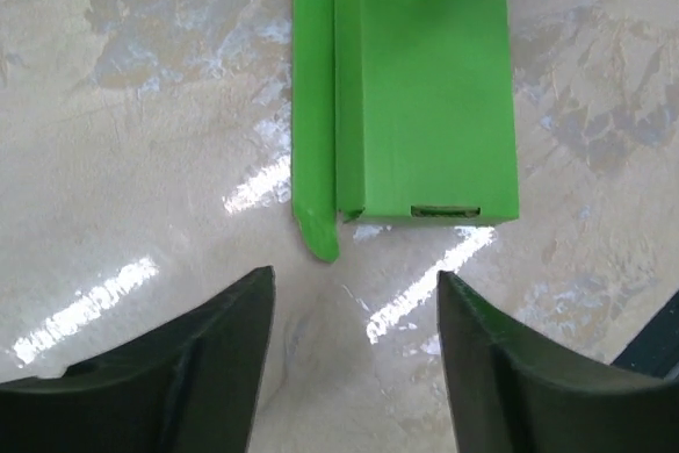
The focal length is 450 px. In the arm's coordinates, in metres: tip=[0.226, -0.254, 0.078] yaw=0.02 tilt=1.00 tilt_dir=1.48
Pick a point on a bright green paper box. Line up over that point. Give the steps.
Bright green paper box: at (403, 131)
Spot straight below the gripper: (334, 277)
Offset right in the image ≈ 0.025 m
Offset up in the image ≈ 0.062 m
Image right, in the arm's axes = (cos(yaw), sin(yaw)) = (cos(0.02), sin(0.02)) = (1.000, 0.020)
Image up, in the arm's axes = (-sin(yaw), cos(yaw)) = (-0.020, 1.000)
Move = offset right × image right + offset up × image up = 0.025 × (1.000, 0.020) + 0.062 × (-0.020, 1.000) = (0.024, 0.062) m
Goal = tip + move = (0.226, -0.254) + (0.024, 0.062) = (0.250, -0.192) m
Distance to move = √(0.024² + 0.062²) = 0.066 m
Lined up to begin with (within 0.02 m)? 0.066 ≥ 0.02, so no
